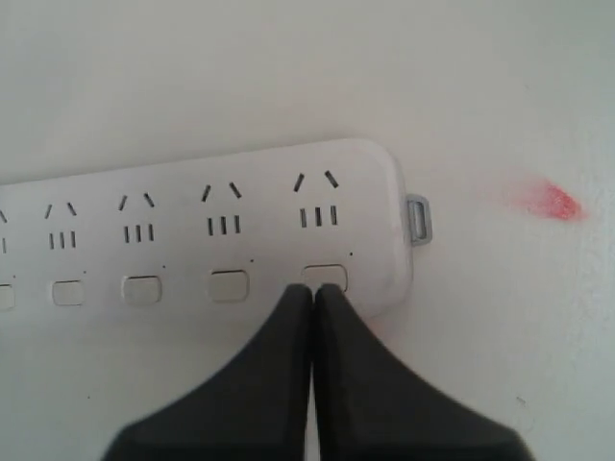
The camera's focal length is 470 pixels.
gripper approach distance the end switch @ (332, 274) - 64 mm
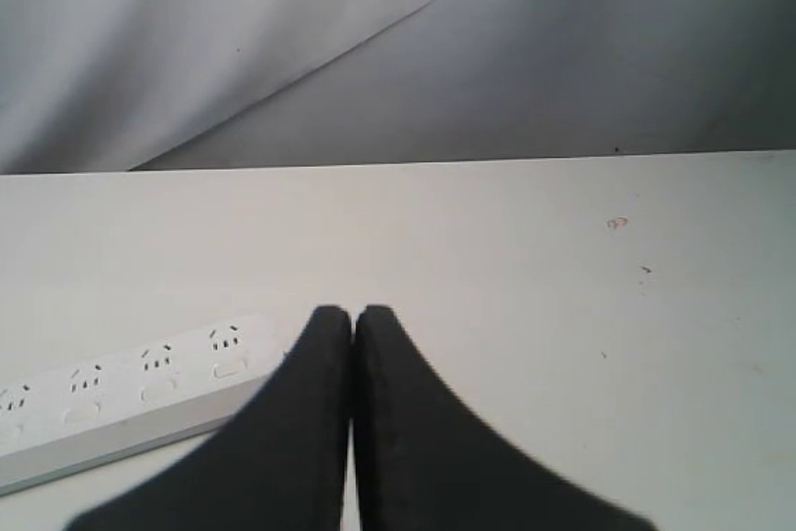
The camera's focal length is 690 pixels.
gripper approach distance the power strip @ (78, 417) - 228 mm
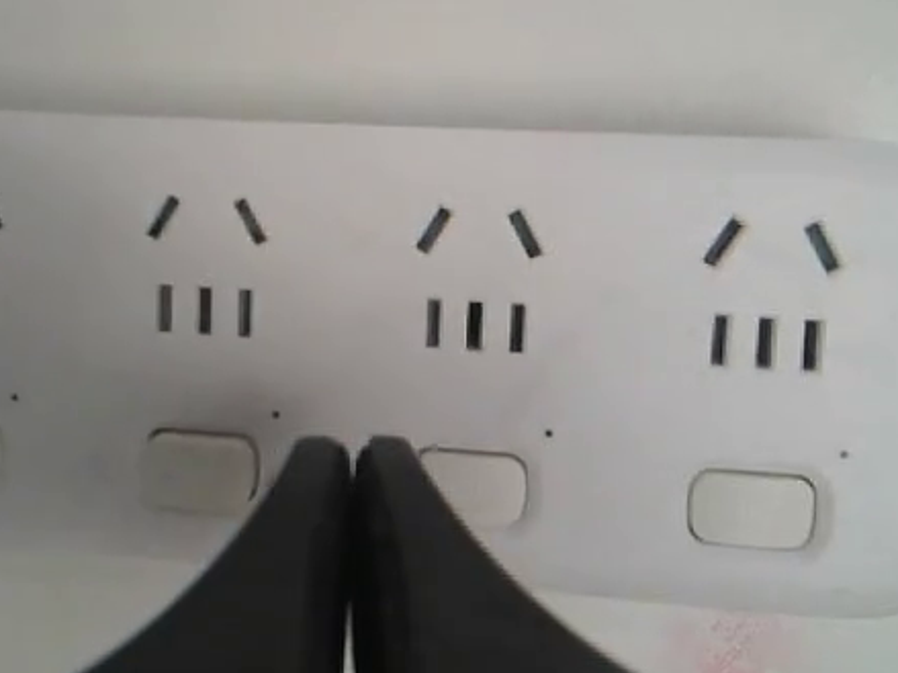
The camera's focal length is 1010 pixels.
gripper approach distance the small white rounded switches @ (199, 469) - 41 mm
